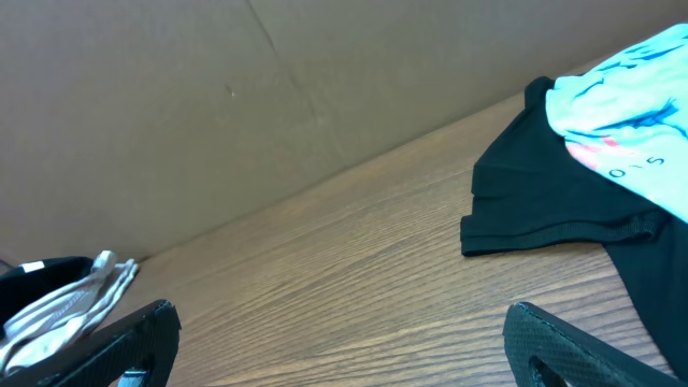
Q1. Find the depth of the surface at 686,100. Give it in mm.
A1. 324 millimeters or so.

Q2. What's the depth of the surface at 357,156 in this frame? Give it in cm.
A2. Maybe 63.1 centimeters.

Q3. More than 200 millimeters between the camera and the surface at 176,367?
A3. yes

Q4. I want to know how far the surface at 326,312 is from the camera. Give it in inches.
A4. The depth is 14.3 inches.

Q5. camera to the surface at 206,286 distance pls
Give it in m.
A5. 0.542 meters.

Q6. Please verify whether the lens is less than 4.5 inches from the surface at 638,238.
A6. no

